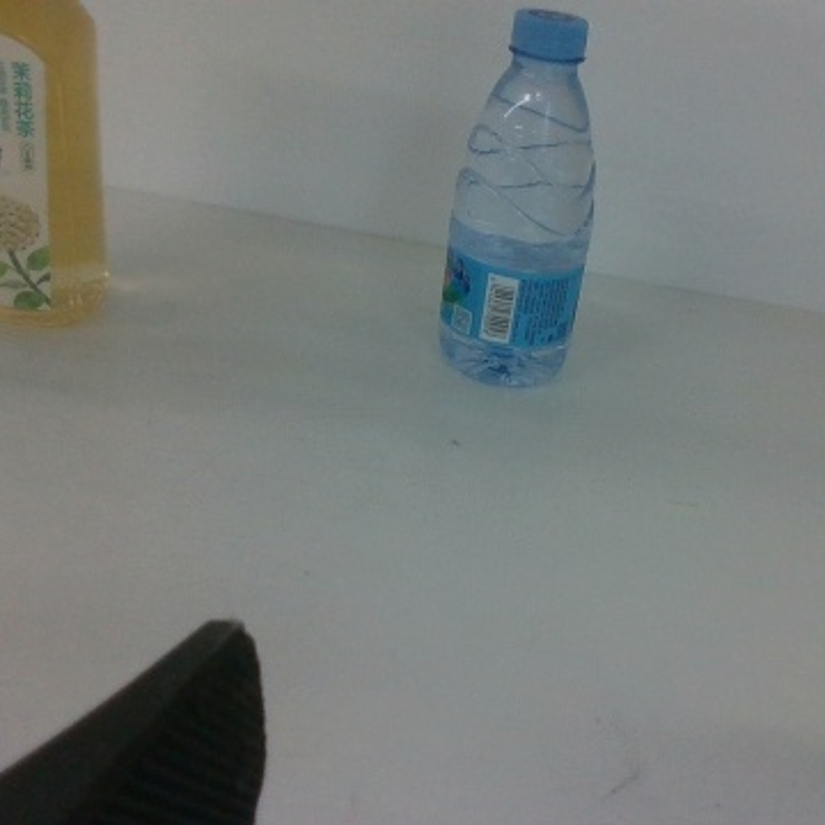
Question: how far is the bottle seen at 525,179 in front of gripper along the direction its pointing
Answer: 35.2 centimetres

